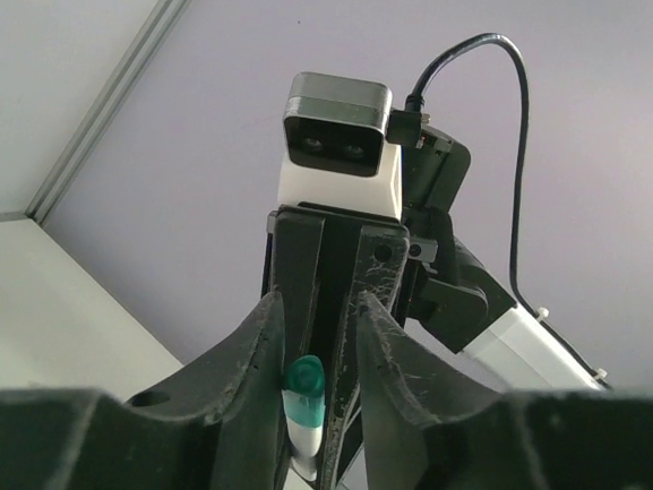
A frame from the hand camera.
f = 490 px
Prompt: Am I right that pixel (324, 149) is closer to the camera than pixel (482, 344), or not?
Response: Yes

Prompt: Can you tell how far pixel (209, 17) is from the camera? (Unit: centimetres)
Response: About 79.1 cm

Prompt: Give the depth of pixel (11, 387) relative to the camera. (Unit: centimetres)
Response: About 57.8 cm

